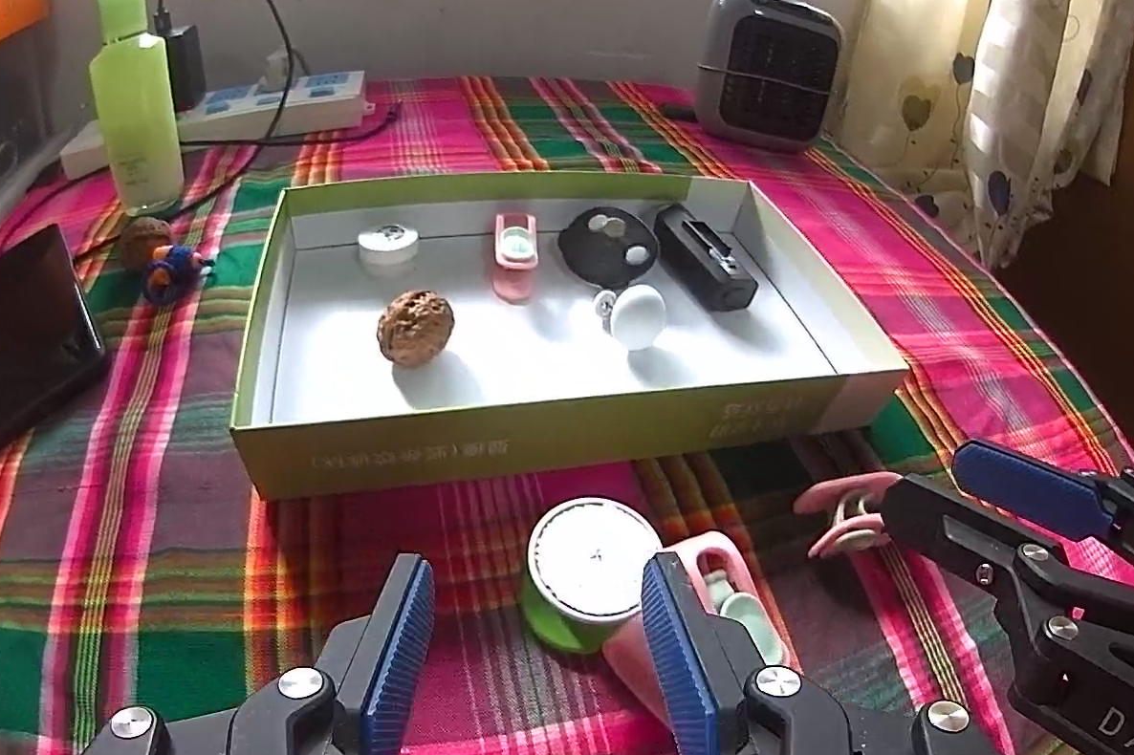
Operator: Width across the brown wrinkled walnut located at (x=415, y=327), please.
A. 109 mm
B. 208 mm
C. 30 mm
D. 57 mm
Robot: C.
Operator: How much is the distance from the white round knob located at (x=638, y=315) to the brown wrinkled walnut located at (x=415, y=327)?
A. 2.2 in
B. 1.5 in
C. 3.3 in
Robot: C.
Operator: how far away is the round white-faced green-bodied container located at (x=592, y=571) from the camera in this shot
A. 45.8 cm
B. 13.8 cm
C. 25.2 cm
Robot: B.
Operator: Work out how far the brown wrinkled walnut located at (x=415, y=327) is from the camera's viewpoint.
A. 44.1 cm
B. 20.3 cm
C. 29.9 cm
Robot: B.
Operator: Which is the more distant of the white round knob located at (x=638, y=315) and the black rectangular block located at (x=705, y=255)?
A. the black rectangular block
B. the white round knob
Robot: A.
